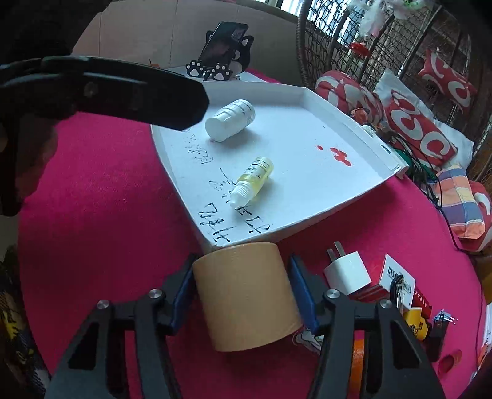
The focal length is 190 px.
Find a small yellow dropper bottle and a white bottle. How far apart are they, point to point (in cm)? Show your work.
Small yellow dropper bottle: pixel (254, 180), depth ≈ 15.7 cm
White bottle: pixel (231, 120), depth ≈ 19.4 cm
Gap in the image plane ≈ 7.7 cm
Depth gap = 19.4 − 15.7 = 3.7 cm
Distance = √(gap in the image plane² + depth gap²) = √(7.7² + 3.7²) = 8.5 cm
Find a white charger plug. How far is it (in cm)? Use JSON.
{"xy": [347, 273], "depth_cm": 11.5}
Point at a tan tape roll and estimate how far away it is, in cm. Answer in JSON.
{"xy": [246, 295], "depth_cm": 7.9}
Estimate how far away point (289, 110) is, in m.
0.318
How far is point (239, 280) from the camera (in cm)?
8.2
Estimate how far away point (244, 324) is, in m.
0.073
